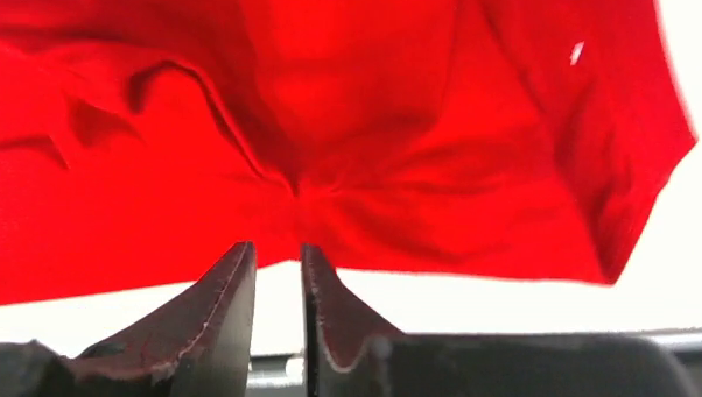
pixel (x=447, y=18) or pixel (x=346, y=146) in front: pixel (x=447, y=18)
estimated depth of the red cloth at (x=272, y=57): 7.6 in
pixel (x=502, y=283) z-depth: 10.2 in
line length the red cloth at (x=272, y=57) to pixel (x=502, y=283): 6.2 in
